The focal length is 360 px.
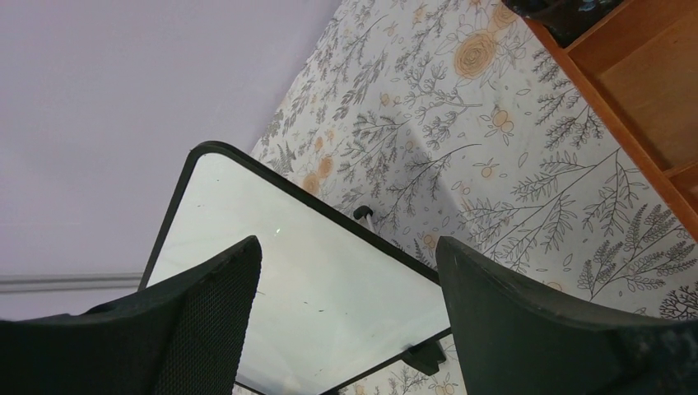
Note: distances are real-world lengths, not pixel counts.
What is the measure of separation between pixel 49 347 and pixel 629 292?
25.3 cm

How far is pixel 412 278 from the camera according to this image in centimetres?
22.7

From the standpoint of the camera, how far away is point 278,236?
224mm

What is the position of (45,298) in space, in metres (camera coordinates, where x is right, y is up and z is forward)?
(-0.669, -0.211, 0.768)

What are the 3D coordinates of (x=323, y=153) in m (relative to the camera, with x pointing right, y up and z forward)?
(-0.038, 0.063, 0.465)

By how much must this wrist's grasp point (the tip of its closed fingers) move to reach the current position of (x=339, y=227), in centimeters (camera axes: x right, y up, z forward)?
(-0.7, 0.3, 6.0)

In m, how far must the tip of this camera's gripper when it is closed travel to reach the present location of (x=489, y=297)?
0.067

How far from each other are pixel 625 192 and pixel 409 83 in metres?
0.212

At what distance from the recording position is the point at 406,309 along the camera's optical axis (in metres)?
0.249

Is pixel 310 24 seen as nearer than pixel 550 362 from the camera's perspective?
No

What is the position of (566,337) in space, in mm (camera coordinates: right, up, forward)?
(37, -23, 60)

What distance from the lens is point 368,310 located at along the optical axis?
10.10 inches

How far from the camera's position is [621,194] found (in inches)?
8.22

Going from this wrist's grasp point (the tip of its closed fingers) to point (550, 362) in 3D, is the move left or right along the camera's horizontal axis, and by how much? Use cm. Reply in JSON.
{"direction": "right", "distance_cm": 3.7}

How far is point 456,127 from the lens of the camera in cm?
30.5

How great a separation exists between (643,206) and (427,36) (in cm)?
23.5

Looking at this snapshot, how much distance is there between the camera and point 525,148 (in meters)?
0.256

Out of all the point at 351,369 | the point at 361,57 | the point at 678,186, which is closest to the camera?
the point at 678,186

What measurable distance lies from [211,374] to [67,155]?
2.009 feet

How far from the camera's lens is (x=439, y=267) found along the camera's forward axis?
0.485 ft

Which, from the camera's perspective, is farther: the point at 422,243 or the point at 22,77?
the point at 22,77

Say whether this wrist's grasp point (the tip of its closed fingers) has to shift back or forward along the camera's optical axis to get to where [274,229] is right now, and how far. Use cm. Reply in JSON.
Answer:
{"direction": "forward", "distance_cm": 7.1}

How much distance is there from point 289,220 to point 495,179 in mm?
161

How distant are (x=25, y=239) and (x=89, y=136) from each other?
31.0 centimetres

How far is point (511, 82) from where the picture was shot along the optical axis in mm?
270

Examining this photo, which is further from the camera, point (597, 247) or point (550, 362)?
point (597, 247)

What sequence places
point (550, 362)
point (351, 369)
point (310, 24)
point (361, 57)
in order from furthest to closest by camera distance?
point (310, 24) > point (361, 57) > point (351, 369) > point (550, 362)
